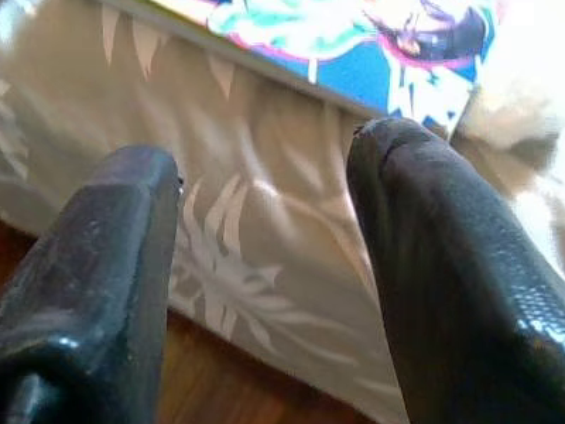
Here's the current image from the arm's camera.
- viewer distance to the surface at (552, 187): 24.8 cm
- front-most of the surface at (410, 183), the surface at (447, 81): The surface at (410, 183)
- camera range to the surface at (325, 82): 25.1 cm
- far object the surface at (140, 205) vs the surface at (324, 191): The surface at (324, 191)
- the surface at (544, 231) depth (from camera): 24.5 cm
